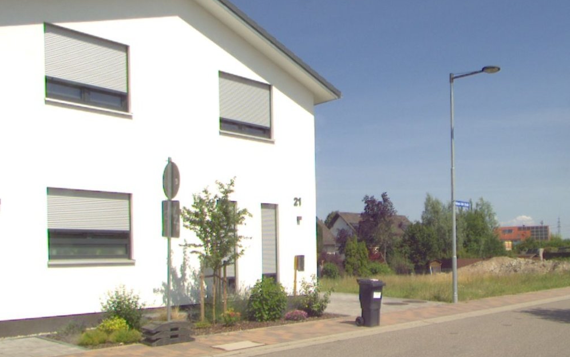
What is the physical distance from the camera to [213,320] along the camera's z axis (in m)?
11.9

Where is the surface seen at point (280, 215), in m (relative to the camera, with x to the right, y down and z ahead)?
(-0.10, 0.97, 15.17)

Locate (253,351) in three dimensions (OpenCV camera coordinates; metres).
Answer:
(-0.49, 2.60, 8.71)

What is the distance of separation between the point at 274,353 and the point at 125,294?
4.05 meters

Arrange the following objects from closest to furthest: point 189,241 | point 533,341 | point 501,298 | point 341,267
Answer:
point 533,341 < point 189,241 < point 501,298 < point 341,267

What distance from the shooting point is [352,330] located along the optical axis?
10.7 m

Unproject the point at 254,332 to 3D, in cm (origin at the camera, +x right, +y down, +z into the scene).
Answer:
(-59, 282, 1059)

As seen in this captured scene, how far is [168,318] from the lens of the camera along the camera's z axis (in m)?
9.58

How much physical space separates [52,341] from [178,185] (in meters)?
3.38

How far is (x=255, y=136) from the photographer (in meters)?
15.1

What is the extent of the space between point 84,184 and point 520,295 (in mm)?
14099

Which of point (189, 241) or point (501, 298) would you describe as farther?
point (501, 298)

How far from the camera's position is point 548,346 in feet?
28.5

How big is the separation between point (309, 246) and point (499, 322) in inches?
229

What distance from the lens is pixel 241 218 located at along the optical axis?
39.2 feet

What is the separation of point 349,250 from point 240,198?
4119cm

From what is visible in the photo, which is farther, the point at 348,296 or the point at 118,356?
the point at 348,296

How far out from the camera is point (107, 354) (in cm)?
859

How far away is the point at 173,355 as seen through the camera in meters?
8.38

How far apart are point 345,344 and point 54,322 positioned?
18.7 feet

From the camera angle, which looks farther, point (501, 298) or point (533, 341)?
point (501, 298)

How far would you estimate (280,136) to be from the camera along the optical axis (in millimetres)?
15442

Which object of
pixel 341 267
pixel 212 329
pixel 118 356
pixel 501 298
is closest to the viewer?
pixel 118 356
